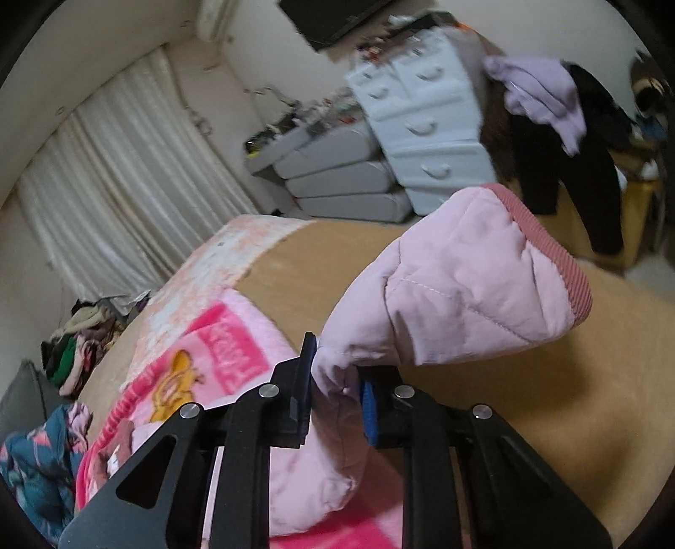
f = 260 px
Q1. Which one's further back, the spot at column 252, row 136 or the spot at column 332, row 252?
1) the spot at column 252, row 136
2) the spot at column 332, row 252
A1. 1)

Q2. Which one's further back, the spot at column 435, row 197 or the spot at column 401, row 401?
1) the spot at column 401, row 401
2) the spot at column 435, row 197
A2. 2)

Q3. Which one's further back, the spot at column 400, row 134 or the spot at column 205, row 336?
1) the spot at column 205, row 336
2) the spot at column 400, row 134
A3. 2)

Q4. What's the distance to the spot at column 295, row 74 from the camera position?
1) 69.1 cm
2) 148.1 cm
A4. 2)

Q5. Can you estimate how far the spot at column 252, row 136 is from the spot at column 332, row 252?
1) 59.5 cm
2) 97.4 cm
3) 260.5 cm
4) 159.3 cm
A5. 3)

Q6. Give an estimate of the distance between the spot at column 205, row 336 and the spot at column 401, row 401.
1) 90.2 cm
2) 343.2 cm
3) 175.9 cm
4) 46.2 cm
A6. 4)

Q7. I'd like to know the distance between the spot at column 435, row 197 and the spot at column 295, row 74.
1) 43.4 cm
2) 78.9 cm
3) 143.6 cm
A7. 3)

